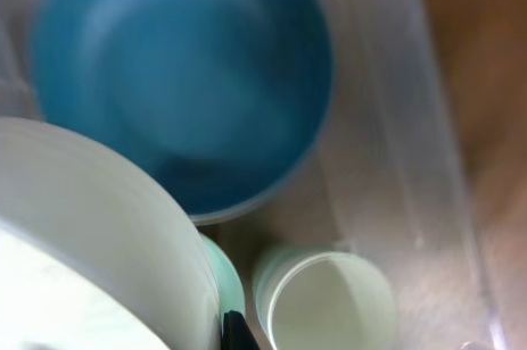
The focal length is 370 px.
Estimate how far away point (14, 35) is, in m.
0.31
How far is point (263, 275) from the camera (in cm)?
32.8
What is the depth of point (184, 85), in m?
0.30
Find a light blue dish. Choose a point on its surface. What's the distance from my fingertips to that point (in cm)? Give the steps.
Where the fingertips would meet: at (219, 331), depth ≈ 9.5 cm
Light blue dish: at (184, 76), depth ≈ 30.2 cm
Forward = object depth - fingertip depth = 30.2 - 9.5 = 20.7 cm
Right of the fingertips ≈ -3.0 cm
Down from the fingertips ≈ -13.6 cm
Total distance = √(forward² + right² + down²) = √(20.7² + (-3.0)² + (-13.6)²) = 24.9 cm
